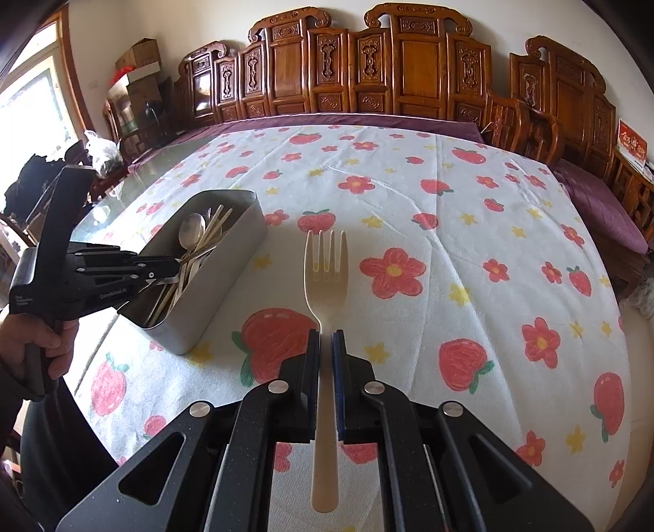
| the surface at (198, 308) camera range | 8.6 in |
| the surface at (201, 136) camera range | 47.4 in |
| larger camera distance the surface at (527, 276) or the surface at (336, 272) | The surface at (527, 276) |
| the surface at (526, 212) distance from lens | 11.8 in |
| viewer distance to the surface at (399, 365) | 7.6 in |
